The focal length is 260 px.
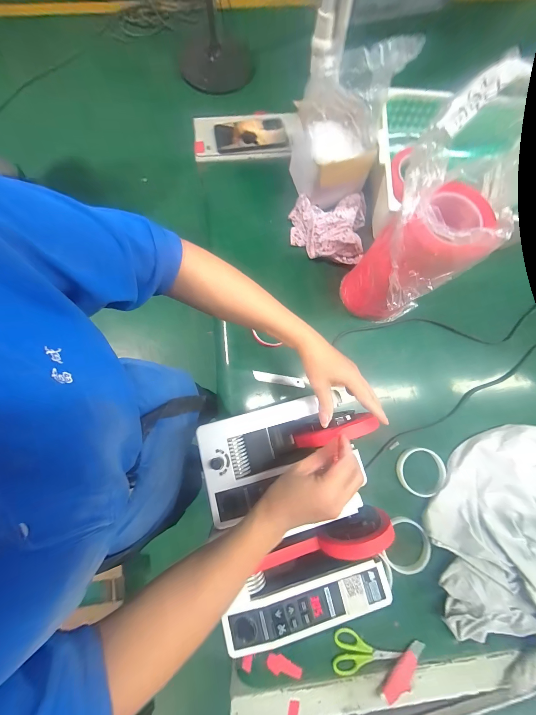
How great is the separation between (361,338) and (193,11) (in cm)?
251.2

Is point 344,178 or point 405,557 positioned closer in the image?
point 405,557

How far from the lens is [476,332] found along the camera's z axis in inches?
20.99

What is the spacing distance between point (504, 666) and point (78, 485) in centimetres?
69.6

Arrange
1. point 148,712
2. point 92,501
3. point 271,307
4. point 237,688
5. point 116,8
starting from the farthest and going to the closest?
point 116,8 → point 148,712 → point 237,688 → point 271,307 → point 92,501

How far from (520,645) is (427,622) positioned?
14.1cm

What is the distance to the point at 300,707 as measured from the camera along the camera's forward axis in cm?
39.7

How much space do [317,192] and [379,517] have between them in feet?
1.946

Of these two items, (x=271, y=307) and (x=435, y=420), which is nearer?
(x=271, y=307)

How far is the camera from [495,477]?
0.444 meters

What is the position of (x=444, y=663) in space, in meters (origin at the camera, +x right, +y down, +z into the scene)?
(0.290, 0.503, 0.425)

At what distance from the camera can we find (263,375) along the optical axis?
19.95 inches

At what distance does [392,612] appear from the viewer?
441mm

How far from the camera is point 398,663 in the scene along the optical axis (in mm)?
418

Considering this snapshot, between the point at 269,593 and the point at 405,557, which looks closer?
the point at 269,593

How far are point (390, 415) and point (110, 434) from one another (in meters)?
0.469

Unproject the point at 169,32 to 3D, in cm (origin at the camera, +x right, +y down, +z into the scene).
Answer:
(-62.3, -205.4, 163.5)

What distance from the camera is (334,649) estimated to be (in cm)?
42.6

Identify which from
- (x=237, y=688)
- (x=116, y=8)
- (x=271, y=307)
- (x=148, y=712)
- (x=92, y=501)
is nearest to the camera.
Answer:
(x=92, y=501)

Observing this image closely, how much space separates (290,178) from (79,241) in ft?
1.784

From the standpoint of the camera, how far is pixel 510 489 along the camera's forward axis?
43.8 centimetres

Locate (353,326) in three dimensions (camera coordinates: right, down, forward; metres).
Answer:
(0.177, -0.063, 0.535)

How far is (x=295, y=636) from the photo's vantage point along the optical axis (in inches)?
11.95
